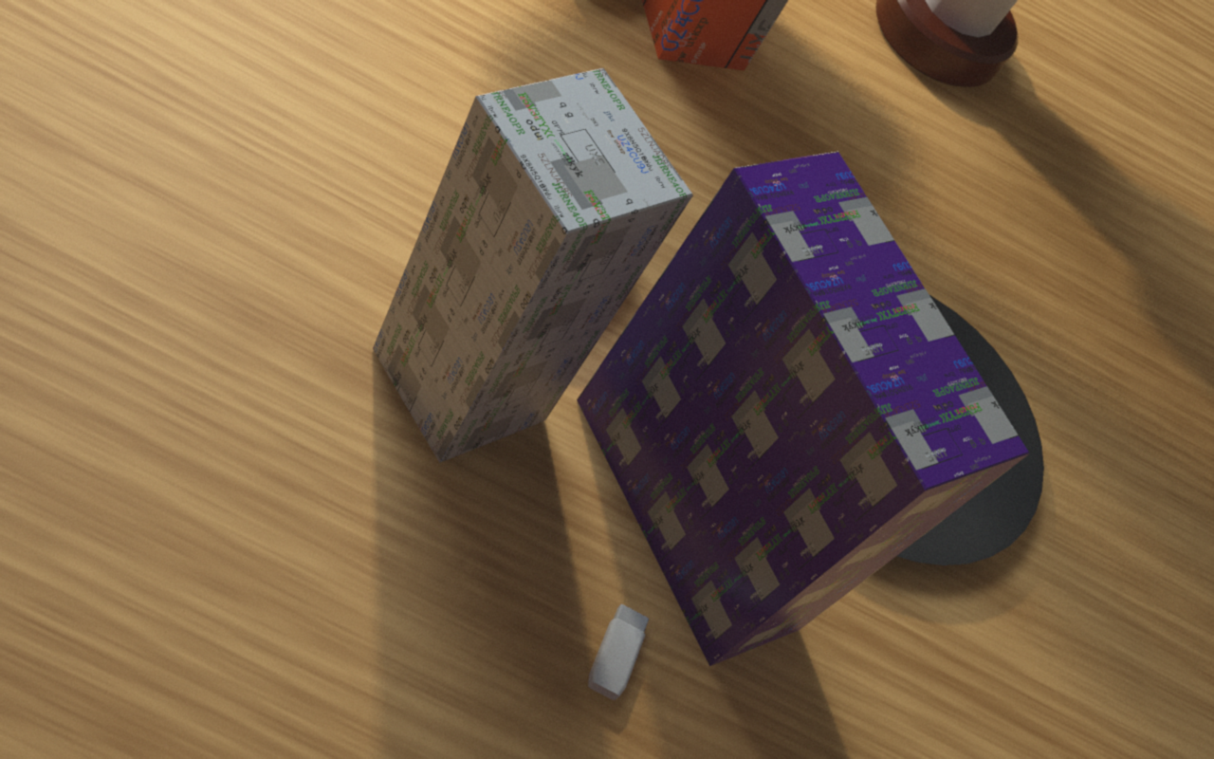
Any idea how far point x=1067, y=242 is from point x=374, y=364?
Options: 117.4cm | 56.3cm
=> 56.3cm
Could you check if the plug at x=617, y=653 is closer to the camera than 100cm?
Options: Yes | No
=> Yes
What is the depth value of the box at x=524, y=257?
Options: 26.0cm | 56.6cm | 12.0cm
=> 56.6cm
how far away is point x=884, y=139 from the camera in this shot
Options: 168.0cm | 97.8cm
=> 97.8cm
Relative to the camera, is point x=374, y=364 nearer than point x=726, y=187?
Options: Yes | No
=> No
